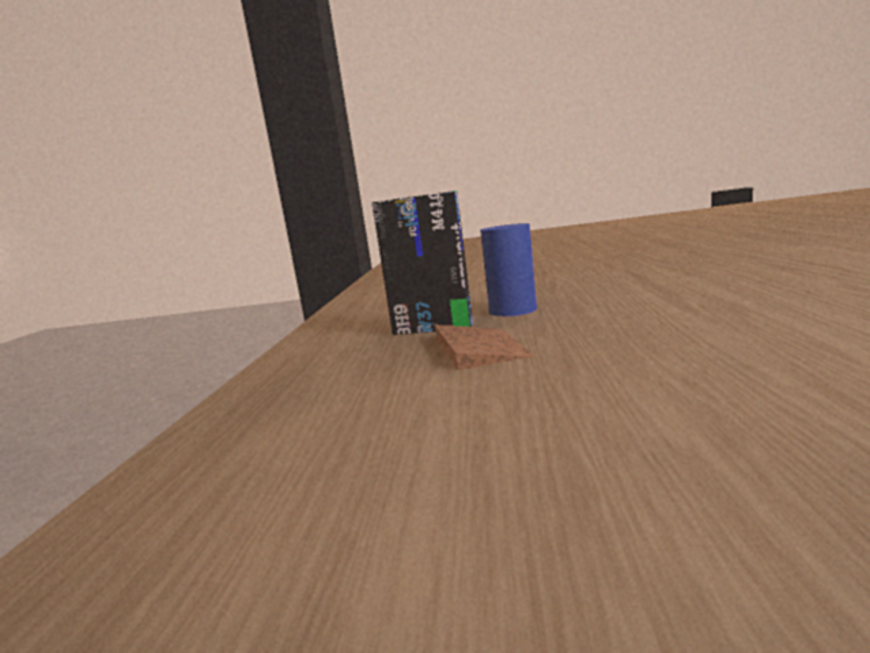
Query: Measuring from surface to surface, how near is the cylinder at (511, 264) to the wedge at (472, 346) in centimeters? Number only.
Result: 3.5
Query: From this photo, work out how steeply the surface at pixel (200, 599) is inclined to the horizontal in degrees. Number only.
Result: 0
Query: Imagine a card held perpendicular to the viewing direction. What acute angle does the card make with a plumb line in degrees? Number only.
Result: 14
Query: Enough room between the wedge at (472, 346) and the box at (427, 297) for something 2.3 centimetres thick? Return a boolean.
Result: false
